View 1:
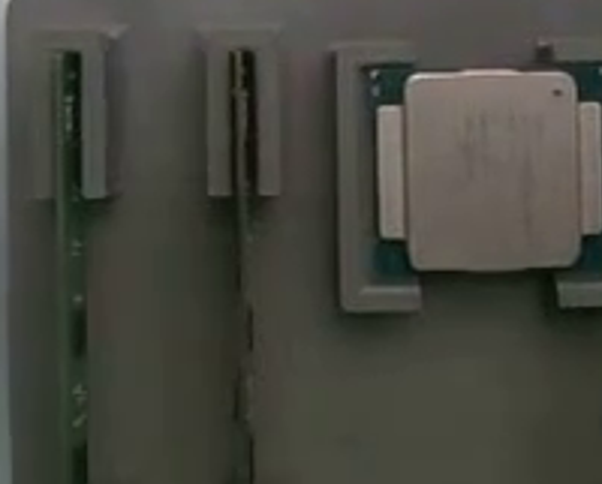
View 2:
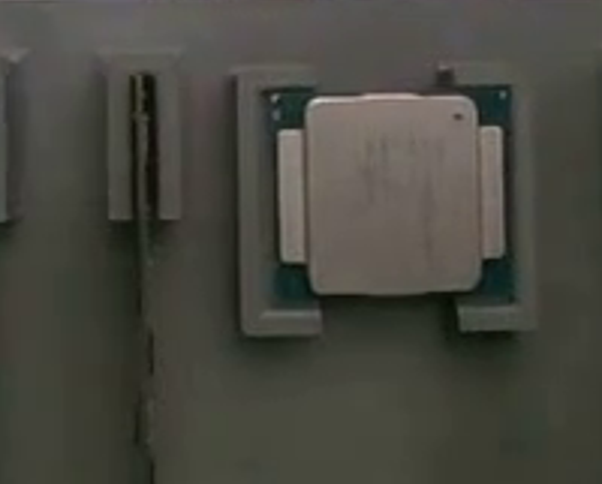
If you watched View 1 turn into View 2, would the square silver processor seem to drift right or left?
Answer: left
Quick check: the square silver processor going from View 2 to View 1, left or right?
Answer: right
